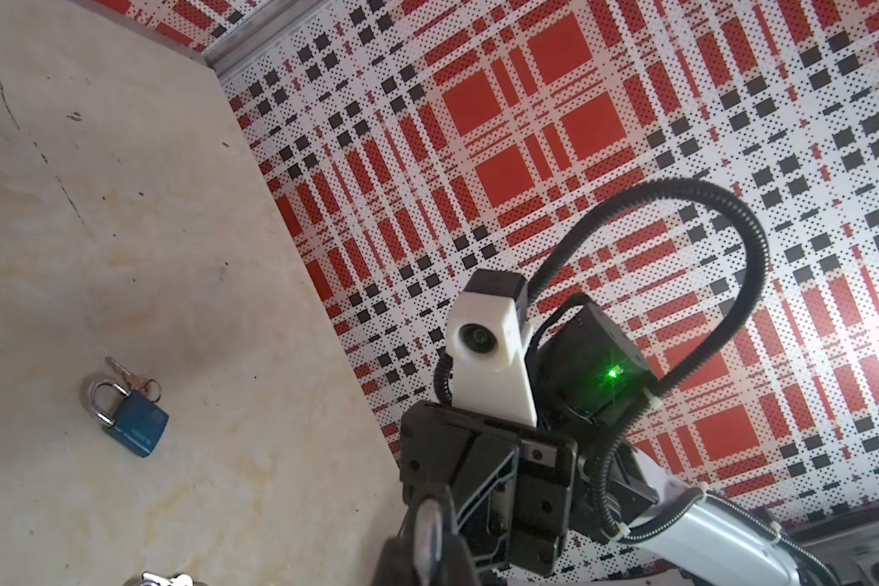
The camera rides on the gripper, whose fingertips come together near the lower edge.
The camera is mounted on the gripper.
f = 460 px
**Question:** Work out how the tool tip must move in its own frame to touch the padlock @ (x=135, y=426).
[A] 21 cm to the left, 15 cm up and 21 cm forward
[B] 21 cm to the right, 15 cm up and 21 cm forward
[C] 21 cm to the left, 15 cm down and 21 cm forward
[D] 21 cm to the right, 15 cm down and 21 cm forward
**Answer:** C

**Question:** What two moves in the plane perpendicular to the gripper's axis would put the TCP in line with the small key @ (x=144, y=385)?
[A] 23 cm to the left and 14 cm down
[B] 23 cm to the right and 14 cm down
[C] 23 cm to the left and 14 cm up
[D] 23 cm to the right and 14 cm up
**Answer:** A

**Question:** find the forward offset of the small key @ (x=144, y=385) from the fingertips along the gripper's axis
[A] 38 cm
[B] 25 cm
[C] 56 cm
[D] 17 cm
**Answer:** B

